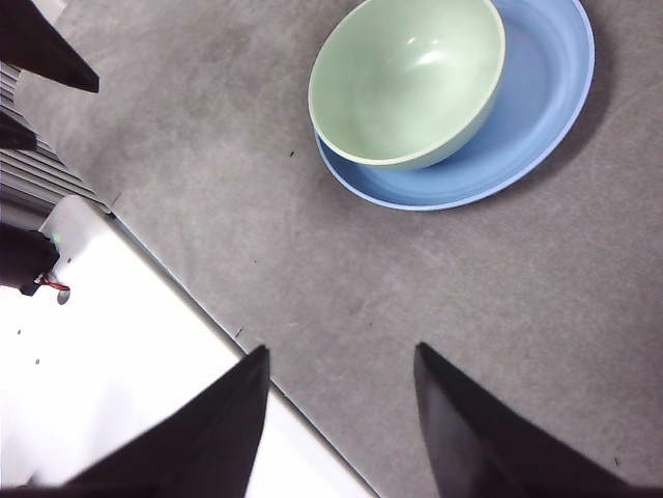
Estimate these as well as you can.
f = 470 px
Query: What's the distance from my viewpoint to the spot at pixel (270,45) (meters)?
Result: Maybe 0.451 m.
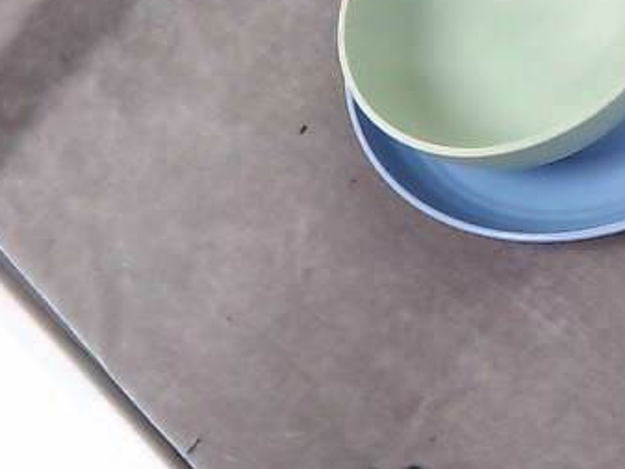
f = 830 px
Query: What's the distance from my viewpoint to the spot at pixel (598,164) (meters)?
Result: Maybe 0.332 m.
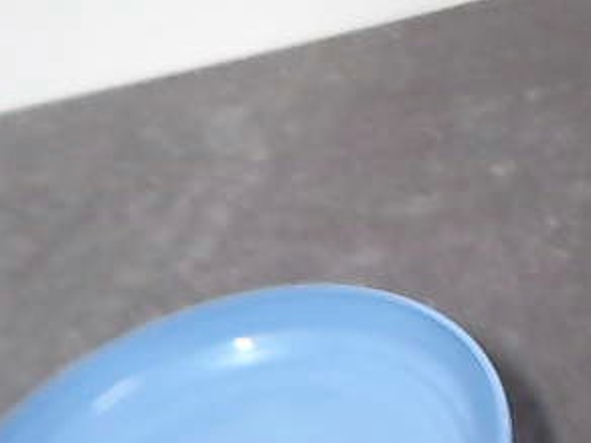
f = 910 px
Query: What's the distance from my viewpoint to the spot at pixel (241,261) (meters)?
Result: Maybe 0.458 m.
